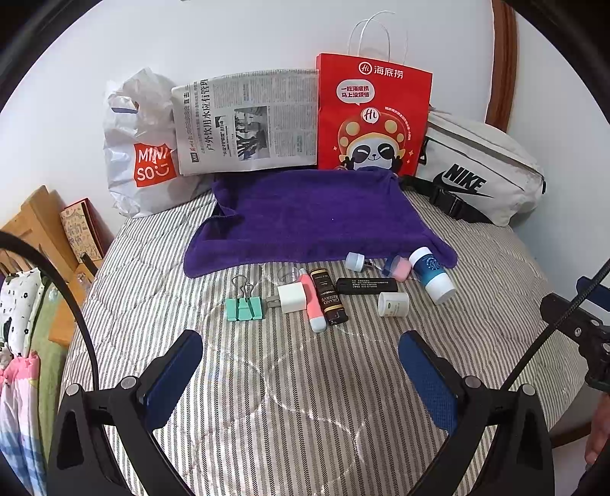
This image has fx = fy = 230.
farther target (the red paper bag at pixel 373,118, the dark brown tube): The red paper bag.
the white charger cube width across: 1.1 in.
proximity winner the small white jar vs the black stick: The small white jar.
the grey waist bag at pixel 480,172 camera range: 13.8 in.
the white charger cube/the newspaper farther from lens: The newspaper.
